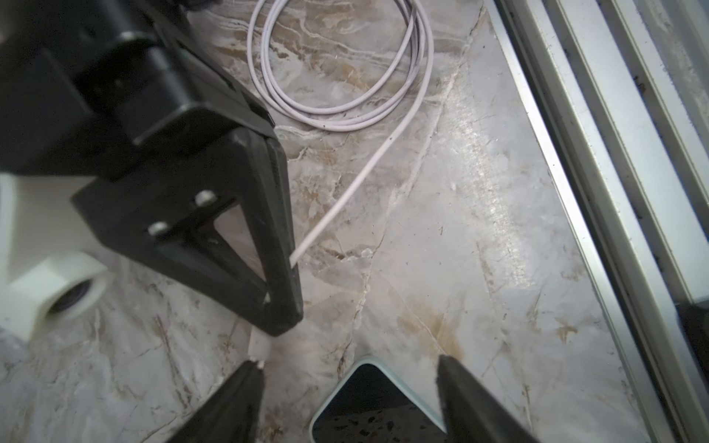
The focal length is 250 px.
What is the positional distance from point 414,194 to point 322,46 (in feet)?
0.462

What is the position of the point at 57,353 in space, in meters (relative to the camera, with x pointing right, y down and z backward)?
(-0.274, 0.107, -0.232)

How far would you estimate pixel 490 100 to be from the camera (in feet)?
0.595

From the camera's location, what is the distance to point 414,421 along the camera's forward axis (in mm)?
166

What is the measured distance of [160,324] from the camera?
0.215 metres

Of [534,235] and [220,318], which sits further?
[220,318]

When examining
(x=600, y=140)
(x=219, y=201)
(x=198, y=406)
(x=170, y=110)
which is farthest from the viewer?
(x=198, y=406)

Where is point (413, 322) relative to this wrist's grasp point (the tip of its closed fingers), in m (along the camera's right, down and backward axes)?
(0.046, 0.012, -0.084)

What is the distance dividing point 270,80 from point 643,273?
29.7 centimetres

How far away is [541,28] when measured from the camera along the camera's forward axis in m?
0.179

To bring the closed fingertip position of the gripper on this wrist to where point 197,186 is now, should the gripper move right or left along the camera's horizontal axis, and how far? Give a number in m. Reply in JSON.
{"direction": "left", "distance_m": 0.052}

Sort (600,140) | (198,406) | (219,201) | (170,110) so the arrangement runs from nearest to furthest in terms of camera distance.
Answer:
(170,110)
(219,201)
(600,140)
(198,406)

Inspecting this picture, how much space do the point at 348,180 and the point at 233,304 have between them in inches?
4.76

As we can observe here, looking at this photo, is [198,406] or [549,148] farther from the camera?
[198,406]

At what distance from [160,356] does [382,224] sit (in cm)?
21.6

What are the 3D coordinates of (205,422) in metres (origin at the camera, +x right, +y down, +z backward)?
(-0.038, 0.047, -0.065)

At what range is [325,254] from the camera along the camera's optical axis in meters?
0.194

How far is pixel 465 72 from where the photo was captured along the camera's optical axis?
0.185 m

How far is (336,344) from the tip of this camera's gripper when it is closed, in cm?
9.8

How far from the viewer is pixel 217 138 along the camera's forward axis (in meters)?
0.079

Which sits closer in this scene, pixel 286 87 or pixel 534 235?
pixel 534 235

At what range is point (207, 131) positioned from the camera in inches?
2.88

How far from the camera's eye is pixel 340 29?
20.6 cm

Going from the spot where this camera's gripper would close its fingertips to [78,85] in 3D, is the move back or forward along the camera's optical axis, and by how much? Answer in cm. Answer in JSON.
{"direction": "back", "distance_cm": 3.7}

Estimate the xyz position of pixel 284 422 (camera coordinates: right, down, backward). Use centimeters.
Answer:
(-5.0, 13.8, -19.1)

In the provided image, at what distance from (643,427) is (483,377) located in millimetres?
93

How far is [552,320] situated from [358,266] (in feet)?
0.438
